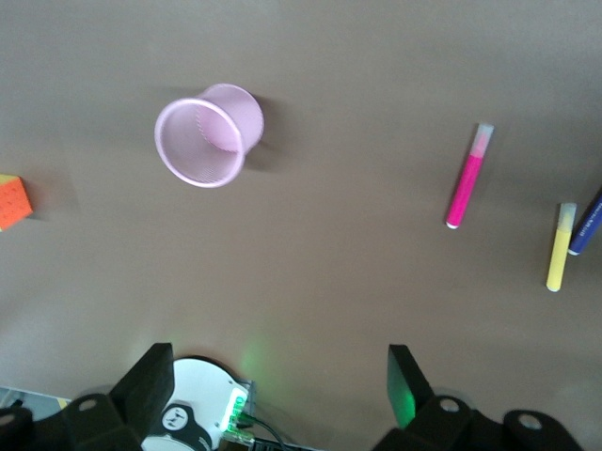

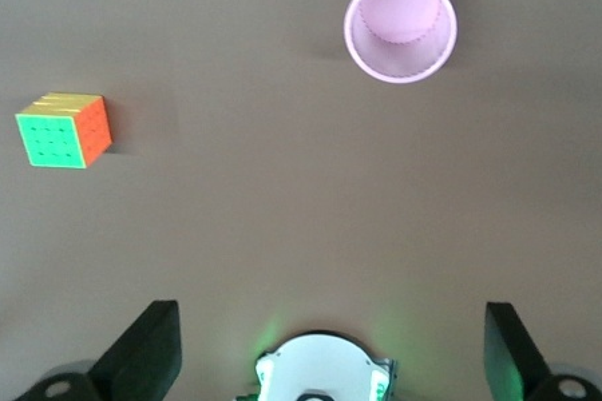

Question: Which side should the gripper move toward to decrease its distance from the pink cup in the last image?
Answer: right

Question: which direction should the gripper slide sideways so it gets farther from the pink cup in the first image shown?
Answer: right

